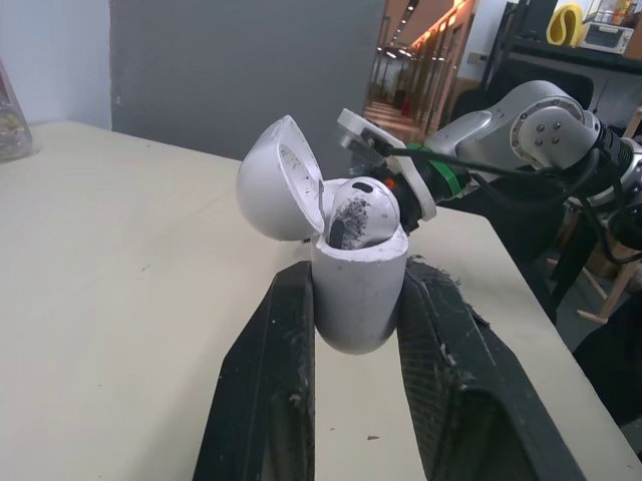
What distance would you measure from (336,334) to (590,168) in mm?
294

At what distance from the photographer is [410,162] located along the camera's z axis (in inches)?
11.89

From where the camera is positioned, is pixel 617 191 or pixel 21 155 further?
pixel 21 155

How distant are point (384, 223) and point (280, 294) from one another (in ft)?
0.081

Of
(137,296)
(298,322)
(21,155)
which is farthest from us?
(21,155)

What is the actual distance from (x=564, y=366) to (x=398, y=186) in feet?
0.638

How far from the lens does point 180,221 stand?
423mm

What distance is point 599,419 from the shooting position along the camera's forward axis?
270mm

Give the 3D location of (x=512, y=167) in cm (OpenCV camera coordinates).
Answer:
(15.0, -5.8, 31.0)

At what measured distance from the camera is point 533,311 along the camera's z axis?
1.255ft

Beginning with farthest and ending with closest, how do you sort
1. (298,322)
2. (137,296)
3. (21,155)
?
1. (21,155)
2. (137,296)
3. (298,322)

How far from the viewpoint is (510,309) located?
1.231 ft

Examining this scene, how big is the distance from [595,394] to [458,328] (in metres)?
0.305

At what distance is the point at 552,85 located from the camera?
0.964 feet

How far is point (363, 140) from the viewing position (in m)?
0.300

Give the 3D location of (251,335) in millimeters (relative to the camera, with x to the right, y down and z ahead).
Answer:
(-12, 16, 68)

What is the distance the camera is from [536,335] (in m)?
0.343

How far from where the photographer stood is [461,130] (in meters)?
0.318

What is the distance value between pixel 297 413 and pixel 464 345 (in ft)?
0.094

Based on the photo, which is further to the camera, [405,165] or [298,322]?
[405,165]

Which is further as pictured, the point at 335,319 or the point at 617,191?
the point at 617,191

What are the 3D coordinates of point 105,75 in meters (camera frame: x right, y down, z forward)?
(-0.422, -0.327, 0.771)

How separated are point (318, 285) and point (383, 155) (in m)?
0.235
